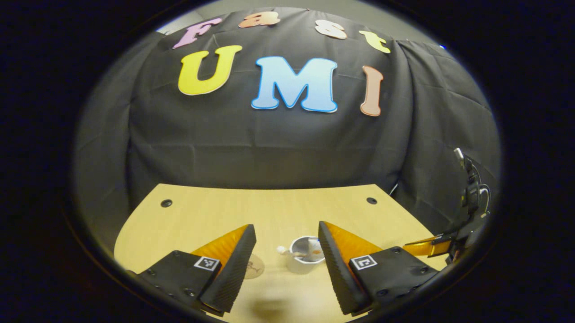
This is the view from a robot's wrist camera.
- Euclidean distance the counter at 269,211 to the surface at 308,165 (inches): 12
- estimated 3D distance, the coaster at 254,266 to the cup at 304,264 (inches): 5
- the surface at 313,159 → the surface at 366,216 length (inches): 15
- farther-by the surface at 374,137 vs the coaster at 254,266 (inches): 16
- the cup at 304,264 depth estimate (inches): 9
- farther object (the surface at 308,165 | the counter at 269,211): surface at 308,165
